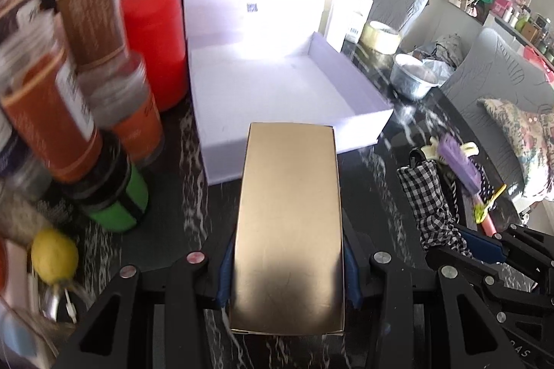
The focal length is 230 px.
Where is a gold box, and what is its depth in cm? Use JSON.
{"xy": [288, 281], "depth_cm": 8.1}
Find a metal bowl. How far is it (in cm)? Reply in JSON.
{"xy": [411, 79], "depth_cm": 34.4}
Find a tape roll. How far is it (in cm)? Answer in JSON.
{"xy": [379, 36], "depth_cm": 47.1}
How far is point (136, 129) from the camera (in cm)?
19.1
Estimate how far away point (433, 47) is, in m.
1.616
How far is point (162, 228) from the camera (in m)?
0.194
